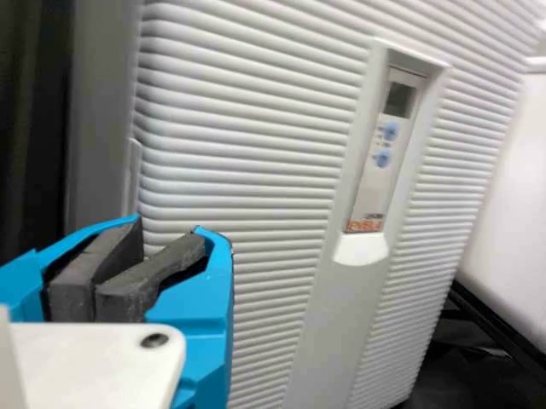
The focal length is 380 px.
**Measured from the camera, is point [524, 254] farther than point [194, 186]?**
yes

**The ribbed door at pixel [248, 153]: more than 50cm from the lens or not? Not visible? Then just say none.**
no

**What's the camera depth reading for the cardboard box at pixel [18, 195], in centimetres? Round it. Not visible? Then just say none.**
none

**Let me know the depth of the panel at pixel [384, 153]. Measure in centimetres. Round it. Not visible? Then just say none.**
27

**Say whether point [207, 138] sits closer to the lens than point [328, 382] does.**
yes

